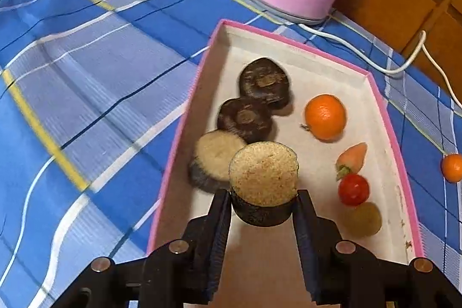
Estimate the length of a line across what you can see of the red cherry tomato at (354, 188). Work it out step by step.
True span ≈ 2.5 cm
Edge pixels: (338, 197), (368, 182)
Span in the image = √((368 - 338)² + (197 - 182)²) = 34 px
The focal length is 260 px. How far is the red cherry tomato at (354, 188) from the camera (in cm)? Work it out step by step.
Depth = focal length × true span / span in the image = 260 × 2.5 / 34 = 19.1 cm
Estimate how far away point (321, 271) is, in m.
0.066
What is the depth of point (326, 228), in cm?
8.5
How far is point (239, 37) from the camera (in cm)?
26.3
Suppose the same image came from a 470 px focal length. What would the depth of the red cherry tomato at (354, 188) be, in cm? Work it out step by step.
Depth = focal length × true span / span in the image = 470 × 2.5 / 34 = 34.6 cm
